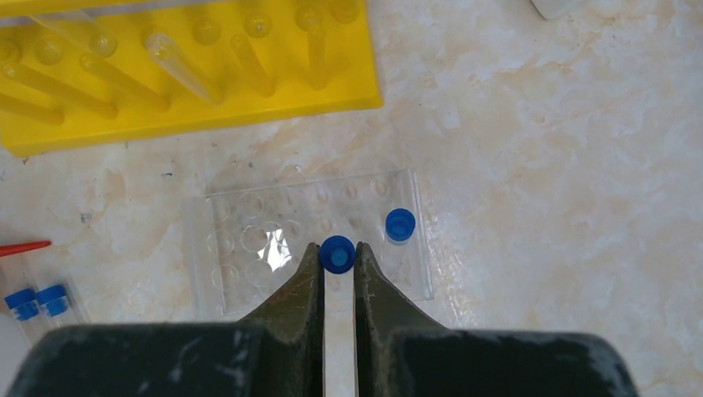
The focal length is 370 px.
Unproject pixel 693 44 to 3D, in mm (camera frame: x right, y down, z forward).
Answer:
(234, -106, 251)

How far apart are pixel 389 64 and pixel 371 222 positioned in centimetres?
10.5

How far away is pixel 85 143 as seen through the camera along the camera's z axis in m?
0.234

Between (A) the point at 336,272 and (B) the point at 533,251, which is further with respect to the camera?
(B) the point at 533,251

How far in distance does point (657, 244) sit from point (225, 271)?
28.8 cm

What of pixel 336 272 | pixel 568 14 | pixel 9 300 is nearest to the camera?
pixel 336 272

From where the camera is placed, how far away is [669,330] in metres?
0.245

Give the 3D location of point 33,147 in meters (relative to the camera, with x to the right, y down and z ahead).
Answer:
(-0.195, -0.031, 0.227)

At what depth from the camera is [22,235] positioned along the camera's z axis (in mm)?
235

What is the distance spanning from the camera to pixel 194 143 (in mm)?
240

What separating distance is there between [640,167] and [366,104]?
0.191 meters

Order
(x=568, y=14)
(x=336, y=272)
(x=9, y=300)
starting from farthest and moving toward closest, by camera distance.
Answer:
1. (x=568, y=14)
2. (x=9, y=300)
3. (x=336, y=272)

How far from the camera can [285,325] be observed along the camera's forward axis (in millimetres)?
73

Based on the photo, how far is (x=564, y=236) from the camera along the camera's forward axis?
0.803 ft

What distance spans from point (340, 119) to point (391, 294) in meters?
0.168

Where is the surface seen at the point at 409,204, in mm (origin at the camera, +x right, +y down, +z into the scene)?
(37, 4, 242)

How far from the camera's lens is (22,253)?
235mm

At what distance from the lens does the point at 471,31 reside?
0.247m

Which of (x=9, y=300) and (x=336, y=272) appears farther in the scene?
(x=9, y=300)

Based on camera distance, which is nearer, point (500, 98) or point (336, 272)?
point (336, 272)

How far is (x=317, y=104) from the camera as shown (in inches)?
9.08

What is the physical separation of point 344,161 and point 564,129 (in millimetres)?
149

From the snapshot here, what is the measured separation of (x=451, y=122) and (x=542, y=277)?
119mm
